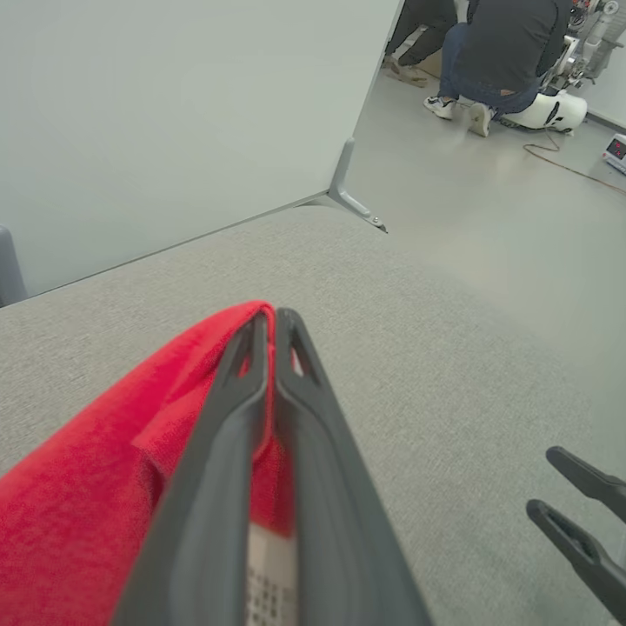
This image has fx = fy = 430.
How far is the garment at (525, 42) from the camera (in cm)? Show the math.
Real size ≈ 48.5 cm
Endpoints: (468, 31), (561, 50)
Size in the image = √((561 - 468)² + (50 - 31)²) = 95 px
Depth = focal length × real size / size in the image = 430 × 48.5 / 95 = 219.5 cm
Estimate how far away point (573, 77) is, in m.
2.789
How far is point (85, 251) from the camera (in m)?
0.775
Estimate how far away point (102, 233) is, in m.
0.776
